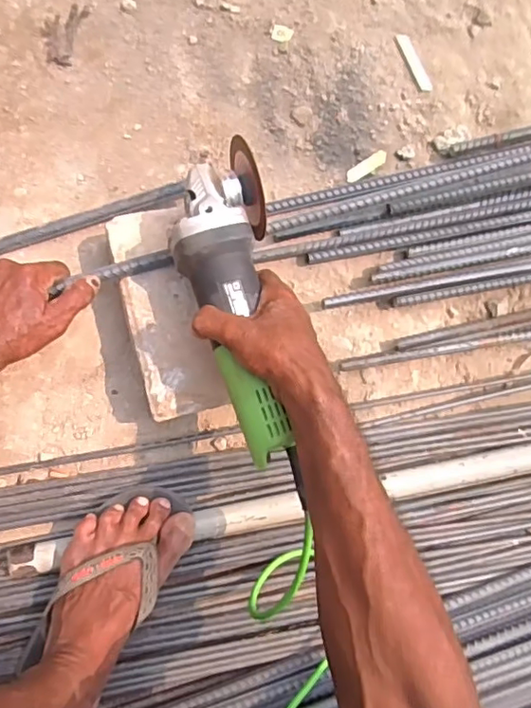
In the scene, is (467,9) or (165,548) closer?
(165,548)

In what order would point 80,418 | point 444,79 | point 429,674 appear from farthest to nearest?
point 444,79, point 80,418, point 429,674

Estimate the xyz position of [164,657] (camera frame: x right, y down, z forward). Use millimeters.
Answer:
(-107, 321, 585)

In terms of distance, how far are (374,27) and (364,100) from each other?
0.087m

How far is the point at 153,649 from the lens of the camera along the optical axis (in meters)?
0.579

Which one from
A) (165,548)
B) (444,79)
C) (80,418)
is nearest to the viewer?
(165,548)

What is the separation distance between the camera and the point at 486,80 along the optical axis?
67.1 centimetres

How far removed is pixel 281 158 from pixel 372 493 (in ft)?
1.450

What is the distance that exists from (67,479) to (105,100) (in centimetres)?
43.3

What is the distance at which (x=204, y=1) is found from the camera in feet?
2.141

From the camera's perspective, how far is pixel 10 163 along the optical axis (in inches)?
24.66

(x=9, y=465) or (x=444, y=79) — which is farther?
(x=444, y=79)

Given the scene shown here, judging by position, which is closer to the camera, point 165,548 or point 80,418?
point 165,548

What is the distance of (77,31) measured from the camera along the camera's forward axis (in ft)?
2.116

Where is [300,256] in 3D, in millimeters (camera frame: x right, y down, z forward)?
(41, -116, 654)

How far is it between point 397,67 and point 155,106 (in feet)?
0.970

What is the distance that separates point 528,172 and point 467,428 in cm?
32.2

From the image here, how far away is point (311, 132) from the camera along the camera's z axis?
2.189 feet

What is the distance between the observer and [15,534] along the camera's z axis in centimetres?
59.4

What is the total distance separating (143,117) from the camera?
0.640m

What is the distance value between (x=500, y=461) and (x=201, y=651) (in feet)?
1.306

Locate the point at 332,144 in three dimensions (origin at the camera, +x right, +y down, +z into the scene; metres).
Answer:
(0.081, -0.254, 0.669)

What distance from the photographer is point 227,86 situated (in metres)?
0.650
